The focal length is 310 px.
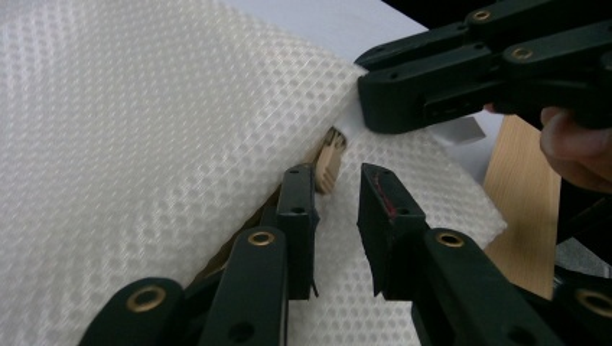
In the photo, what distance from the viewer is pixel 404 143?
0.445 ft

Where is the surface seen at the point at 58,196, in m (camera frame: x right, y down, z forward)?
(-0.096, 0.009, 0.120)

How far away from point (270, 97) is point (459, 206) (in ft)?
0.330

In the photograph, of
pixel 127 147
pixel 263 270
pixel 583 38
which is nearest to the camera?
pixel 263 270

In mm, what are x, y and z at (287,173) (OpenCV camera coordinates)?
(-5, 0, 92)

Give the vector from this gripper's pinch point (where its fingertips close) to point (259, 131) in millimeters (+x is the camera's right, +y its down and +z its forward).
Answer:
(-27, -22, 0)

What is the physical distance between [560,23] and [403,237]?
113 millimetres

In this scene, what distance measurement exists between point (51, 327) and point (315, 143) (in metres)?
0.099

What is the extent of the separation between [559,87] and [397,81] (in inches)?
1.92

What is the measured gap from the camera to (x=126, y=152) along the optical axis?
130 millimetres

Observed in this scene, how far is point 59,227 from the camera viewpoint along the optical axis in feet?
0.365

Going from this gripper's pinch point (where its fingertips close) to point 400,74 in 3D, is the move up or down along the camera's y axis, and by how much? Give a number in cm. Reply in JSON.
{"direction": "up", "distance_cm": 4.2}

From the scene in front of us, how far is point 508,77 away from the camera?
4.00 inches

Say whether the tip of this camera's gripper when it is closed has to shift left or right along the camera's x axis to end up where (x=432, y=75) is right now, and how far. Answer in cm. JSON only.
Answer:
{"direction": "right", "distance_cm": 3.3}

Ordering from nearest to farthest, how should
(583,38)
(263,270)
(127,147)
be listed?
1. (263,270)
2. (583,38)
3. (127,147)

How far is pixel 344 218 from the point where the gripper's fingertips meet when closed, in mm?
11

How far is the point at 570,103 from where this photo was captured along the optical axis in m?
0.097

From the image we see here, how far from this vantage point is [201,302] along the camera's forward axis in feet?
0.204

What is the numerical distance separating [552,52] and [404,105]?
4.6 centimetres

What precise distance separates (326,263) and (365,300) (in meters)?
0.019

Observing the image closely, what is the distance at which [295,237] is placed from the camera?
72 millimetres

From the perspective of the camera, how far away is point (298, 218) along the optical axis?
72 millimetres

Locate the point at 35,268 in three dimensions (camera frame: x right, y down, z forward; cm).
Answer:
(-8.9, 3.1, 10.2)

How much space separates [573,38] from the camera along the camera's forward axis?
98 millimetres

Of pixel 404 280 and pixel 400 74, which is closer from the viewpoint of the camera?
pixel 404 280

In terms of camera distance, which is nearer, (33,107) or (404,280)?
(404,280)
